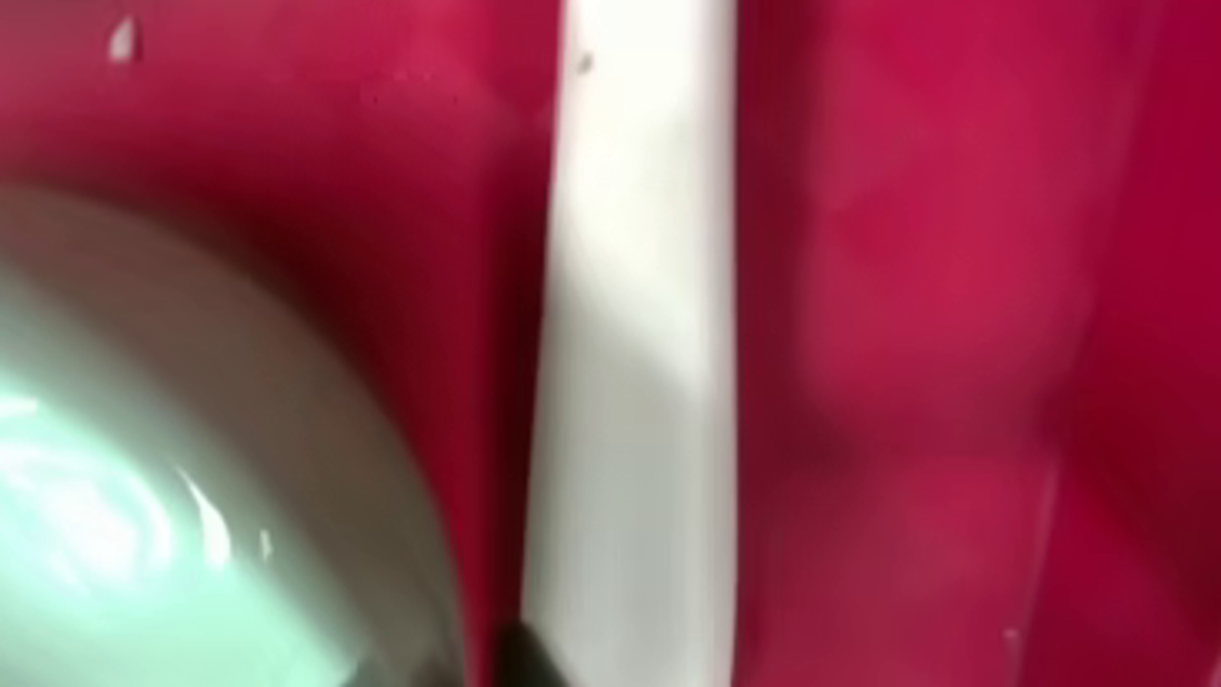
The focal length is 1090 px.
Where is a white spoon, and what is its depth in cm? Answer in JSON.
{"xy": [632, 571], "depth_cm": 10.5}
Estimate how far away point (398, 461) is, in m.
0.116
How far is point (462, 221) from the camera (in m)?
0.103
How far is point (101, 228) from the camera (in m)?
0.113
